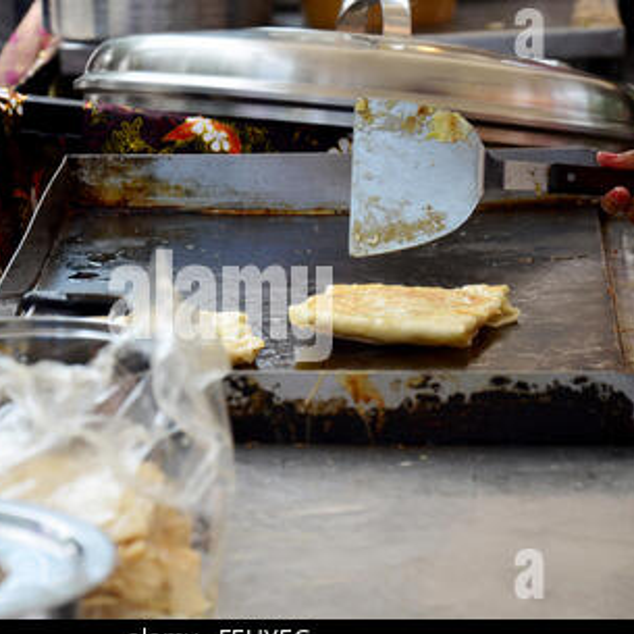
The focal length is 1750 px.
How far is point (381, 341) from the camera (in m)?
1.225
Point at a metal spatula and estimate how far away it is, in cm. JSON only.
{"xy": [441, 175], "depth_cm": 129.9}
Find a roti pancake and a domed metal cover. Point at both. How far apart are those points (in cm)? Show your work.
Roti pancake: pixel (406, 312), depth ≈ 123.1 cm
Domed metal cover: pixel (350, 77), depth ≈ 149.0 cm
Gap in the image plane ≈ 20.4 cm
Depth gap = 149.0 − 123.1 = 25.9 cm
Straight-line distance = √(gap in the image plane² + depth gap²) = √(20.4² + 25.9²) = 33.0 cm
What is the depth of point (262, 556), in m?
0.937
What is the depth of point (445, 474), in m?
1.040
